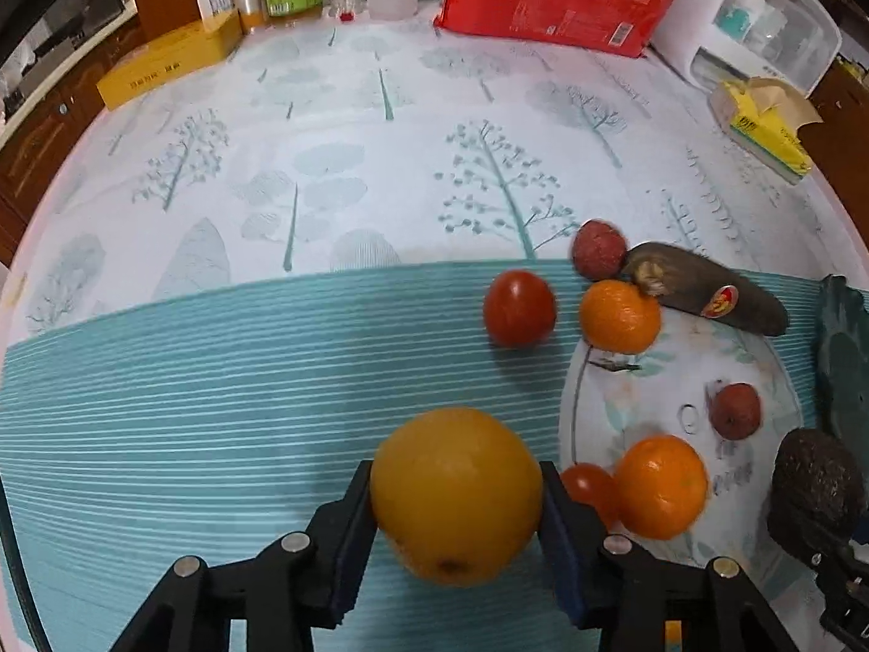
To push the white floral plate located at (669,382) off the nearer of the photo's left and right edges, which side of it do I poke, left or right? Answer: Left.
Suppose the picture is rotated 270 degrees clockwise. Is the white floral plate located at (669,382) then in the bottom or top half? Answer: Top.
